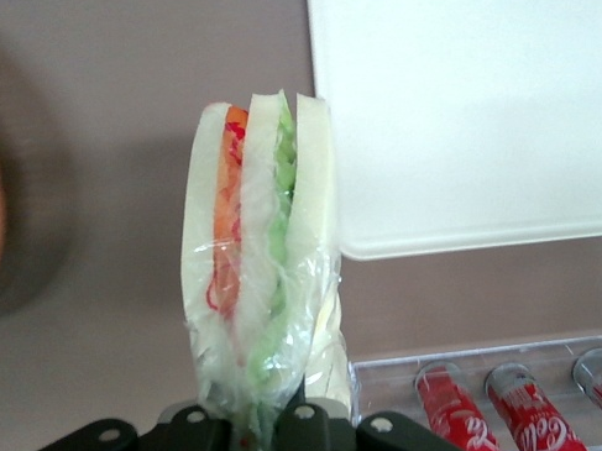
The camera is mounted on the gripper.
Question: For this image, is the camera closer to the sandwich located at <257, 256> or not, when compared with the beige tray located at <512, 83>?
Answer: Yes

